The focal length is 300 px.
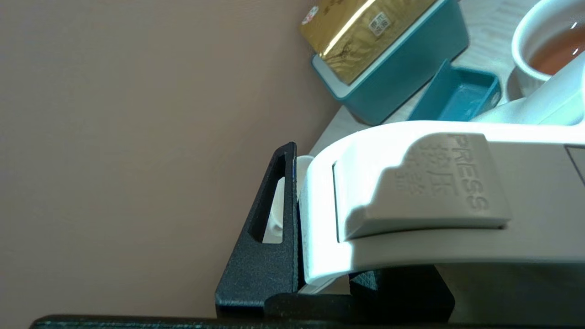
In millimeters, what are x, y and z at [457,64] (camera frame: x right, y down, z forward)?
(212, -135, 380)

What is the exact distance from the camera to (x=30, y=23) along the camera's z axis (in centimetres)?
29.1

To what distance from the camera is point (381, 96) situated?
0.386 metres

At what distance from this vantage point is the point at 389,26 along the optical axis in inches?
12.69

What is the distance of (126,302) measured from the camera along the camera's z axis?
1.558ft

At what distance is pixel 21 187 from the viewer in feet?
1.131

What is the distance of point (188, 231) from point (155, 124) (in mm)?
182

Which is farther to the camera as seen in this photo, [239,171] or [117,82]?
[239,171]

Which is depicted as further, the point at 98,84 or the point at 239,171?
the point at 239,171

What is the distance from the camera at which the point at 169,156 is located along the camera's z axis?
1.348 feet

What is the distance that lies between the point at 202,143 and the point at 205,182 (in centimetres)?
6.3

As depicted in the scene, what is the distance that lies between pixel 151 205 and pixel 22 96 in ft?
0.631

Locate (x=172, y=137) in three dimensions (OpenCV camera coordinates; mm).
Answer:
(-163, -42, 402)

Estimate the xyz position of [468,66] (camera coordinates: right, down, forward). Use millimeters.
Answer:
(221, -129, 369)

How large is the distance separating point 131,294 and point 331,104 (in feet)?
1.478

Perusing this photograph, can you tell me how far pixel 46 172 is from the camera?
35.0 cm

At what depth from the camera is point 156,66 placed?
0.358m

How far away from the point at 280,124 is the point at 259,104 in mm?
50

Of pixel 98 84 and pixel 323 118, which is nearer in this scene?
pixel 98 84

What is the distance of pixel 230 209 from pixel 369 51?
0.319 metres

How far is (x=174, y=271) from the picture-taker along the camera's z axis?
0.495m
